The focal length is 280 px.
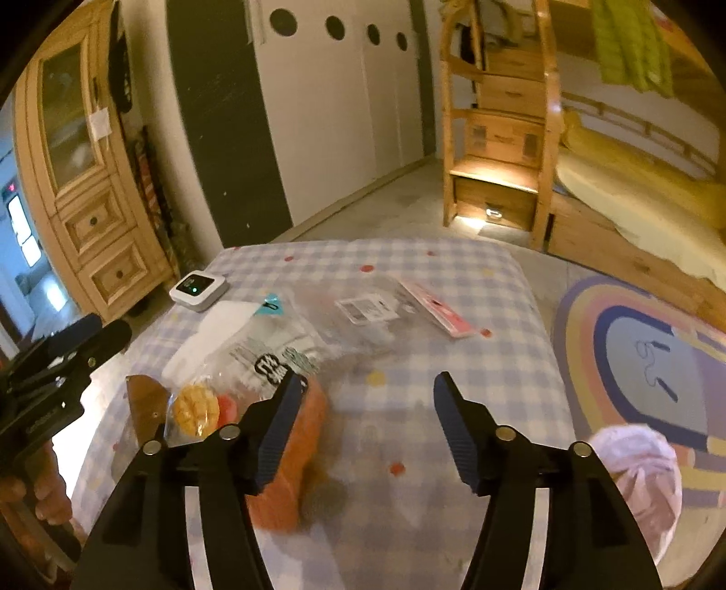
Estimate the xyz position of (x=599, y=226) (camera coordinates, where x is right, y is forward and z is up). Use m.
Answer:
(0.926, 0.790, 0.328)

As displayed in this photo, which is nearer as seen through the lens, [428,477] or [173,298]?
[428,477]

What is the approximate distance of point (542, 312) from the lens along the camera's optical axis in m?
0.793

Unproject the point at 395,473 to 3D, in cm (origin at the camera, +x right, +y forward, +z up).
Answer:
(1.8, 15.4, -10.3)

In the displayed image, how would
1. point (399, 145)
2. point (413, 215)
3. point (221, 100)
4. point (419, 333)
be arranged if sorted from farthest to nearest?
point (399, 145) > point (413, 215) > point (221, 100) > point (419, 333)

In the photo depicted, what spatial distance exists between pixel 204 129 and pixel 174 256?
634mm

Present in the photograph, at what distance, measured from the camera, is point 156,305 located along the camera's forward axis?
1.071 m

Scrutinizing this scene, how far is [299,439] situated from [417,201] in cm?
160.0

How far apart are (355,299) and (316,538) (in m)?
0.177

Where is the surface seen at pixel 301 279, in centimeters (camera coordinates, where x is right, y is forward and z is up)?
(-7.6, 32.4, 3.5)

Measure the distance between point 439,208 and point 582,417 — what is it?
1.252 metres

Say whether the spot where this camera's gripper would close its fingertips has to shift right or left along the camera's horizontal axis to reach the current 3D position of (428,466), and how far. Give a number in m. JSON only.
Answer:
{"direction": "right", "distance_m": 0.038}

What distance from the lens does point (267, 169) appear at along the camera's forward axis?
3.404ft

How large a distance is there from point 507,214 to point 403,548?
137.8 cm

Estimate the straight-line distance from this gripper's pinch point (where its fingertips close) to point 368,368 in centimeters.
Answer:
9.1

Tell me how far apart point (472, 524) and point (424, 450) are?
6.1cm

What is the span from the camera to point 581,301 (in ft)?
2.625

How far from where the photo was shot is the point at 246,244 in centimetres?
110.5

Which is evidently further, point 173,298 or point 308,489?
point 173,298

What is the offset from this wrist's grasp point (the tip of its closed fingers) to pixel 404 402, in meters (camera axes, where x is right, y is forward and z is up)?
(0.026, 0.064, -0.031)

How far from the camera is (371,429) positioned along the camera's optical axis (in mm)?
180

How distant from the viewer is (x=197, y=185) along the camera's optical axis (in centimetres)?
84.1

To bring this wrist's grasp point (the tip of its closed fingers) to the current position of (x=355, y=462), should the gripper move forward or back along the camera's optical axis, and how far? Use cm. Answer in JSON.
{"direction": "forward", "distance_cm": 3.3}

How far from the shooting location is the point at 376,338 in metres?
0.200

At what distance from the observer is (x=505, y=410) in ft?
0.575

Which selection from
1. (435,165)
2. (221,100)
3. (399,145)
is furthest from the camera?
(435,165)

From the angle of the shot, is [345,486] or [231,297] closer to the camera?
[345,486]
